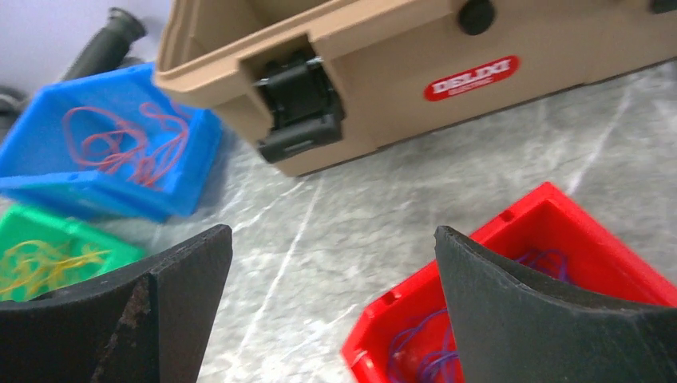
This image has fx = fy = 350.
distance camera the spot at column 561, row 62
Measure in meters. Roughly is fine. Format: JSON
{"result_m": 0.28}
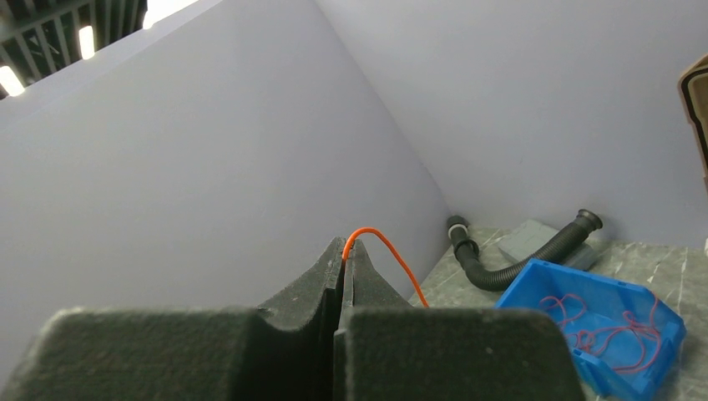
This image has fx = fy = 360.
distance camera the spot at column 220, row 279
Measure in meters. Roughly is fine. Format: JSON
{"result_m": 0.79}
